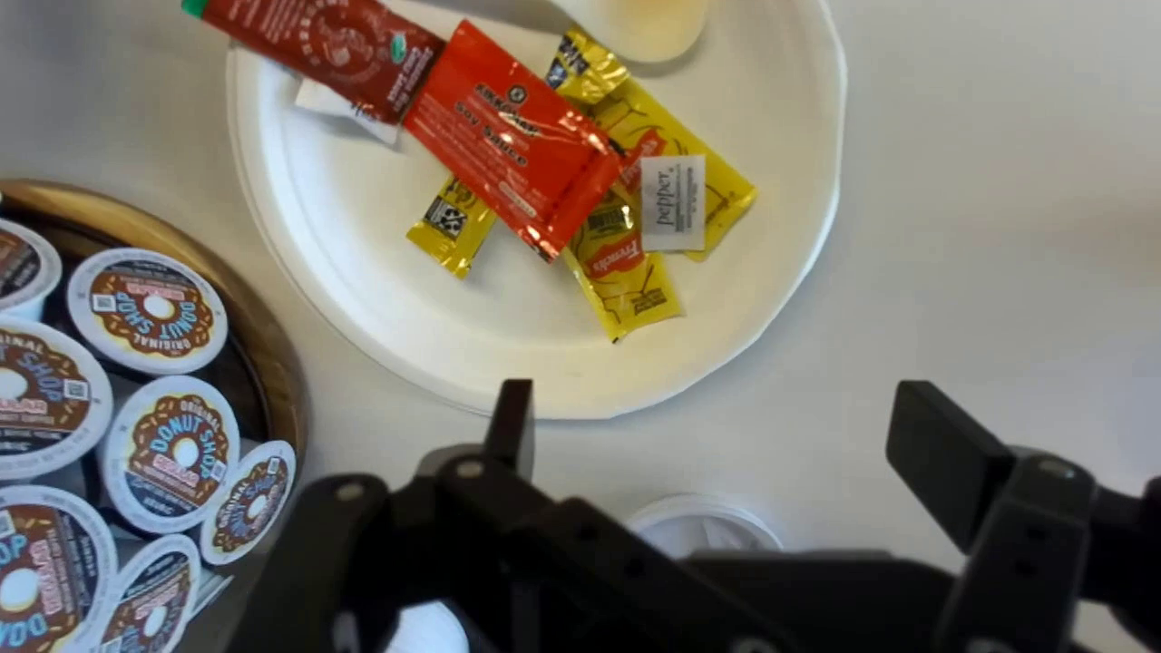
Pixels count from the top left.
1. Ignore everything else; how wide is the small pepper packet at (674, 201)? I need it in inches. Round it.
1 inch.
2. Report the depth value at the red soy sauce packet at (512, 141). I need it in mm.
236 millimeters.
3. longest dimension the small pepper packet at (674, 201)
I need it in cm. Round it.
4 centimeters.
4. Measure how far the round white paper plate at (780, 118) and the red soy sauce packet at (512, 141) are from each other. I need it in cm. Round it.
10 centimeters.
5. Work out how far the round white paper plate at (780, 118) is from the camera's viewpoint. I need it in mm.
245 millimeters.
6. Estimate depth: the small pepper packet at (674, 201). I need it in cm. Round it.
26 centimeters.
